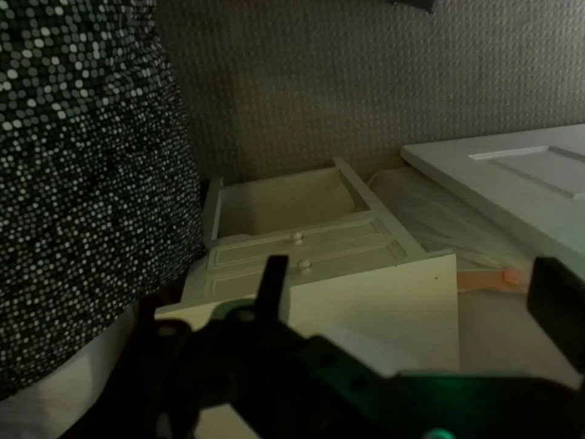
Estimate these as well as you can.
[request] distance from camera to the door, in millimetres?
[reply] Approximately 823 mm
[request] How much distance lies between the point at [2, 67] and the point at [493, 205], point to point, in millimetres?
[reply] Approximately 707 mm
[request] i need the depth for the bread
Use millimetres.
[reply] Not in view
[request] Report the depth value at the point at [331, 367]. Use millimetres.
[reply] Approximately 88 mm
